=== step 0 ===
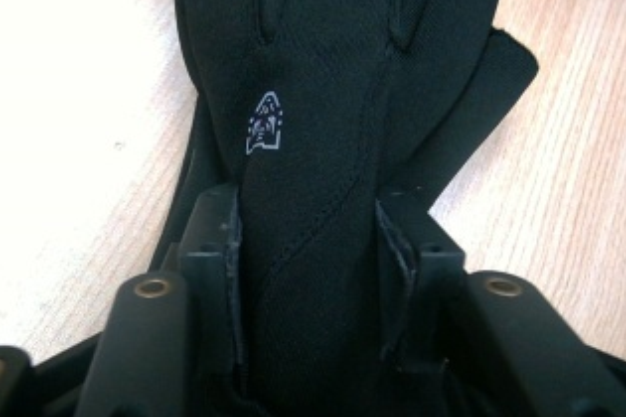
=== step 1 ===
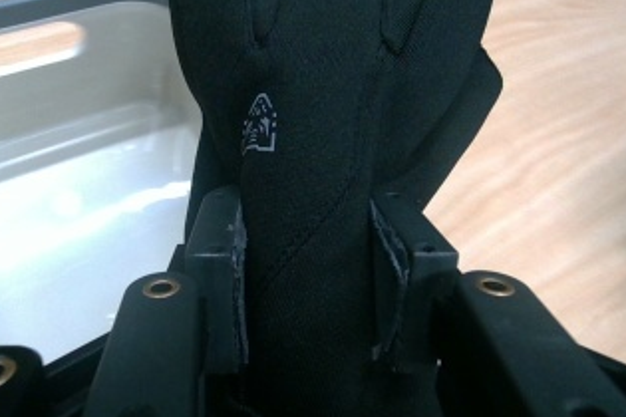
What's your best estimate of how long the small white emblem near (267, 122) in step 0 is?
0.012 m

